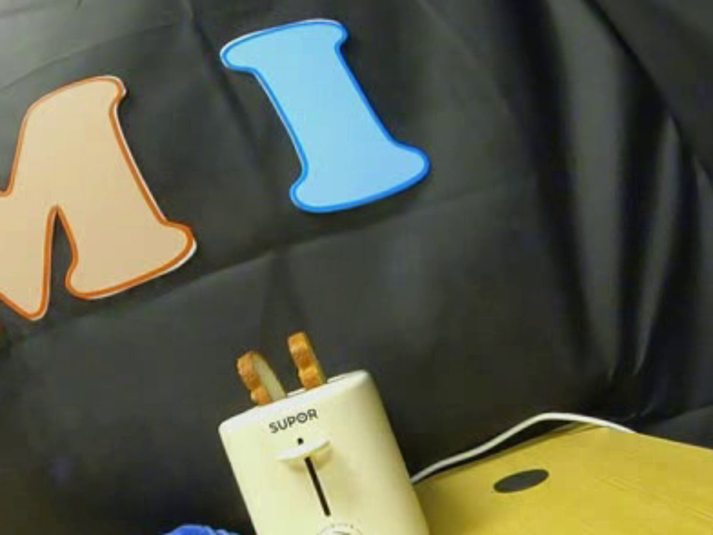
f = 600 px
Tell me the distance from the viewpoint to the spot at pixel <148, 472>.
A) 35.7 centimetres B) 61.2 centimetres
B
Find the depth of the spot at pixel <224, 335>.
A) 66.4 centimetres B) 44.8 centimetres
A
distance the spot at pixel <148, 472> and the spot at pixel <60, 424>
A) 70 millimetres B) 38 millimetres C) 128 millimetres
C
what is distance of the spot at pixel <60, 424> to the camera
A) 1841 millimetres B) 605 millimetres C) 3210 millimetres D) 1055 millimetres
B
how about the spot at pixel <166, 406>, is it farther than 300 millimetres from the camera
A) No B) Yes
B
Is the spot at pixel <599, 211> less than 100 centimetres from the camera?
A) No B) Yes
B
